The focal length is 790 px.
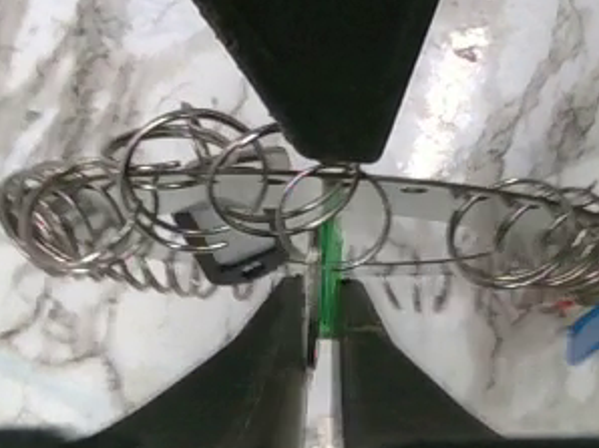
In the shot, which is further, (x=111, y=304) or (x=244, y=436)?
(x=111, y=304)

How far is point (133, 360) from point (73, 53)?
13.5 centimetres

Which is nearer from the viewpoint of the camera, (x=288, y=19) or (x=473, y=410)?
(x=288, y=19)

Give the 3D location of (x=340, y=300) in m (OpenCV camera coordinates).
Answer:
(0.007, 0.013, 0.131)

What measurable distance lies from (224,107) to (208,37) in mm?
33

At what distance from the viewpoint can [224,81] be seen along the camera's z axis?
1.061 ft

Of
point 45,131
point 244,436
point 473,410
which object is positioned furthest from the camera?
point 45,131

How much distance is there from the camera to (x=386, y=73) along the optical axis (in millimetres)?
100

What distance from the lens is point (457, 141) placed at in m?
0.296

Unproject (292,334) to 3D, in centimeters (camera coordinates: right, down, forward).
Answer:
(-0.1, 1.6, 11.2)

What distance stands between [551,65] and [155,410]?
24.8 cm

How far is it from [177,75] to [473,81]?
12.1 centimetres

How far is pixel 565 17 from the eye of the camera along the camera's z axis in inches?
11.69

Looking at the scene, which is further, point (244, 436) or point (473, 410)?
point (473, 410)

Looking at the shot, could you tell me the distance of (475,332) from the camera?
11.00 inches

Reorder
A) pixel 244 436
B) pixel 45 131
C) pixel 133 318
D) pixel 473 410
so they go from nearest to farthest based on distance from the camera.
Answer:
pixel 244 436
pixel 473 410
pixel 133 318
pixel 45 131

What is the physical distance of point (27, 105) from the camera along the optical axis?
0.342m

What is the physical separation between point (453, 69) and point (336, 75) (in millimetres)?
215

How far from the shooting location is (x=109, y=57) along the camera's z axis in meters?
0.338

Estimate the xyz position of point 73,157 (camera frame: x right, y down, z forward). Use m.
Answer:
(-0.093, -0.028, 0.331)

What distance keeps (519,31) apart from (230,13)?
0.234 meters

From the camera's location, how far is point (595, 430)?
0.864 ft

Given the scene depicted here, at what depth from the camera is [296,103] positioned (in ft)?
0.332
